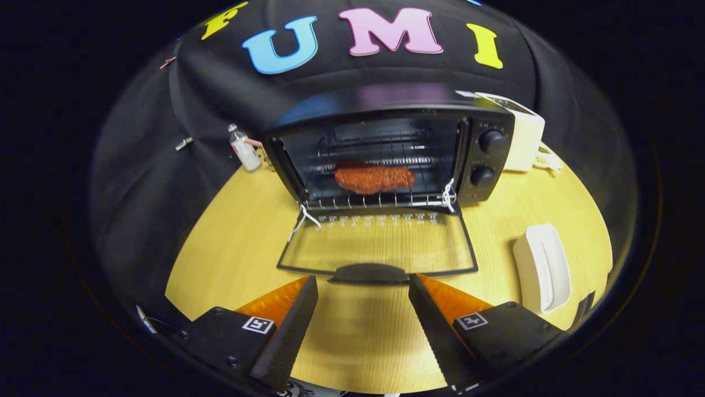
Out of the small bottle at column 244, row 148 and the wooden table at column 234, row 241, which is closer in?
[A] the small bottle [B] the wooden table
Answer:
[B]
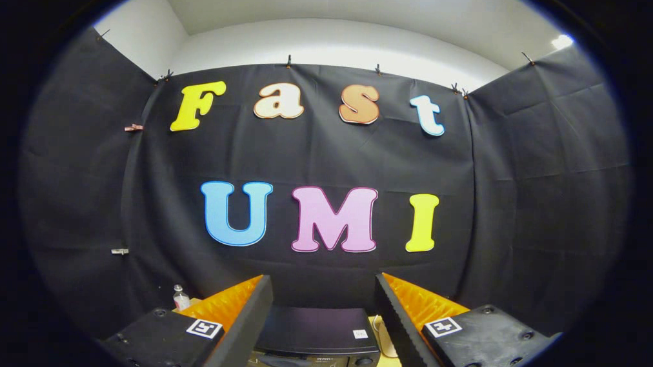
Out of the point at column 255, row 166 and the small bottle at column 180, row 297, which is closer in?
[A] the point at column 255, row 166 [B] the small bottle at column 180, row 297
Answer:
[B]
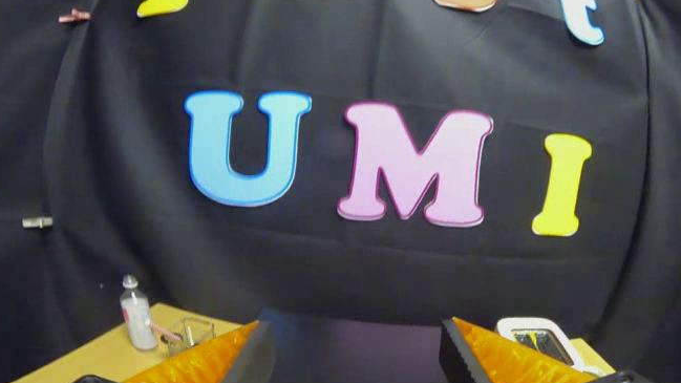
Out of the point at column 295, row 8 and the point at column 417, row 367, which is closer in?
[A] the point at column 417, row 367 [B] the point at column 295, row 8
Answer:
[A]
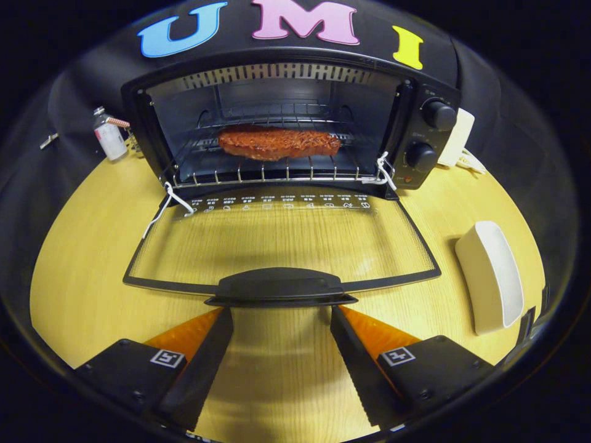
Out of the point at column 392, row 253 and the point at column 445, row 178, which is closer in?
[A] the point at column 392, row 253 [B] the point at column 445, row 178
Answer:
[A]
